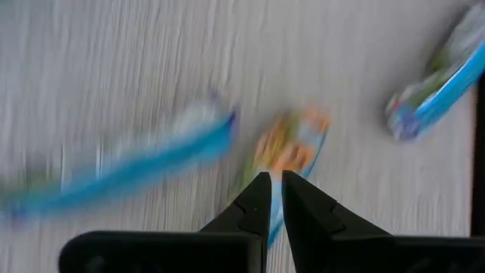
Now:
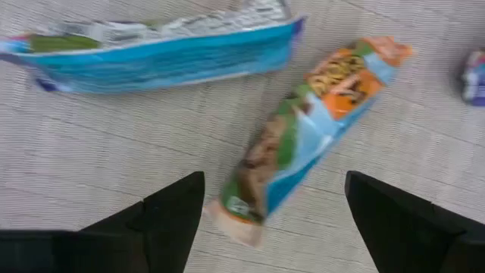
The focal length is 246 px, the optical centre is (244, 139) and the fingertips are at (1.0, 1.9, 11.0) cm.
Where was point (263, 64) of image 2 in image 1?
[209, 155]
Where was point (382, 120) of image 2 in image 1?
[330, 174]
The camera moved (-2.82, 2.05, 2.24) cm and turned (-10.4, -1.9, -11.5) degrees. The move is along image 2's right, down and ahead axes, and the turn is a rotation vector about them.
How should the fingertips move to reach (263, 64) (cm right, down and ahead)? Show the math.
In image 1: (209, 155)
Lens distortion: small
Corrected for the turn = (209, 155) rotated by (10.4, 1.9, 11.5) degrees = (219, 104)
Disparity in x = 219 - 263 = -44 px
Pixels from centre = 219 - 244 = -25 px
Depth = (focal length * move right - pixels from centre * move ahead) / disparity = (246 * (-2.82) - (-25) * 2.24) / (-44) = (-693.72 - (-56)) / (-44) = -637.72 / (-44) = 14.5 cm
Right of the camera = (x - centre x) * depth / focal length = (263 - 244) * 14.5 / 246 = 1.1 cm
Down from the camera = (y - centre y) * depth / focal length = (64 - 139) * 14.5 / 246 = -4.4 cm
From the fingertips = (right, down, depth) - fingertips = (1.1, -4.4, 14.5) - (1.0, 1.9, 11.0) = (0.1, -6.3, 3.5) cm
Between the fingers? no
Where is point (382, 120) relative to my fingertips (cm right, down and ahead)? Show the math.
In image 1: (330, 174)
Lens distortion: small
Corrected for the turn = (330, 174) rotated by (10.4, 1.9, 11.5) degrees = (334, 147)
Disparity in x = 334 - 382 = -48 px
Pixels from centre = 334 - 244 = 90 px
Depth = (focal length * move right - pixels from centre * move ahead) / disparity = (246 * (-2.82) - 90 * 2.24) / (-48) = (-693.72 - 201.6) / (-48) = -895.32 / (-48) = 18.7 cm
Right of the camera = (x - centre x) * depth / focal length = (382 - 244) * 18.7 / 246 = 10.5 cm
Down from the camera = (y - centre y) * depth / focal length = (120 - 139) * 18.7 / 246 = -1.4 cm
From the fingertips = (right, down, depth) - fingertips = (10.5, -1.4, 18.7) - (1.0, 1.9, 11.0) = (9.5, -3.3, 7.7) cm
Between the fingers? no
